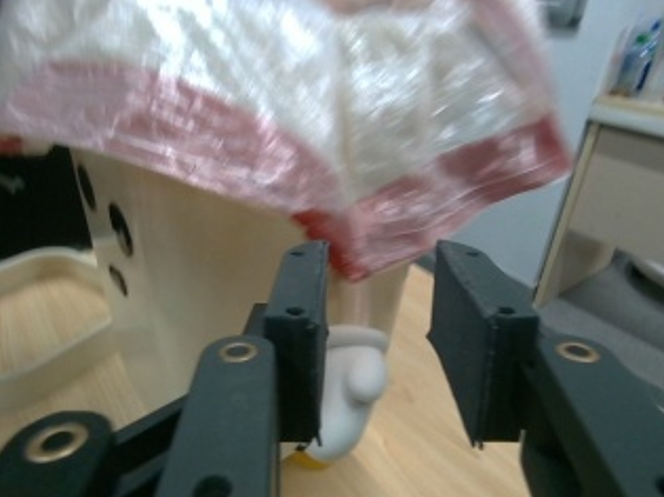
nearer the camera? pixel (x=646, y=346) or pixel (x=201, y=382)

Going with pixel (x=201, y=382).

distance from camera to pixel (x=542, y=201)?

It's roughly 1.499 m from the lens.

Depth of pixel (x=296, y=291) from the viewer?

0.082 m from the camera.

Which one is deeper in the image, pixel (x=464, y=472) or pixel (x=395, y=363)?

Pixel (x=395, y=363) lies farther out.

Work out how far pixel (x=201, y=382) is from pixel (x=515, y=230).

They're about 1.691 m apart.

what depth is pixel (x=515, y=230) at

1.612 m, roughly.

